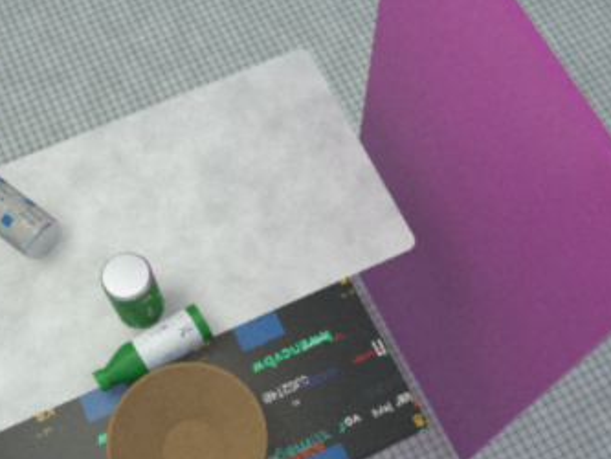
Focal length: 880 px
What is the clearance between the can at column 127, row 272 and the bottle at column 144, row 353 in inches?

0.5

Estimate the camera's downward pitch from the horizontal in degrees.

66

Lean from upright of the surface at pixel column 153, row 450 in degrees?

54

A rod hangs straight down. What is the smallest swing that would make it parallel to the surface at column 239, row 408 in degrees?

49

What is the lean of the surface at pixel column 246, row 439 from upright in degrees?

50

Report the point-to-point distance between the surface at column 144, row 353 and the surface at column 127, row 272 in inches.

4.4

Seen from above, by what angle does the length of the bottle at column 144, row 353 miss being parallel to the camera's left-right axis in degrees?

33

